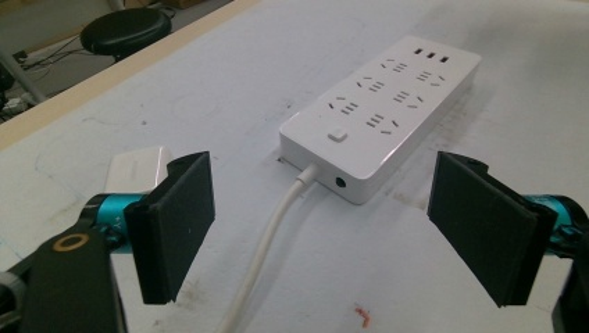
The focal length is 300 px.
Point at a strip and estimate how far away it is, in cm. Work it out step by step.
Location: (385, 104)
Edge pixels: (347, 78), (419, 144)
Size in the image = √((419 − 347)² + (144 − 78)²) = 98 px
True size ≈ 9.1 cm
Distance from the camera = focal length × true size ÷ size in the image = 300 × 9.1 ÷ 98 = 27.9 cm
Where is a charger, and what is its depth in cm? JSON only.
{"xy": [140, 167], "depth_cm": 22.6}
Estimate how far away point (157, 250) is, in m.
0.07
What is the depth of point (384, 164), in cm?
21.5
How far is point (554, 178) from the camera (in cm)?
23.2
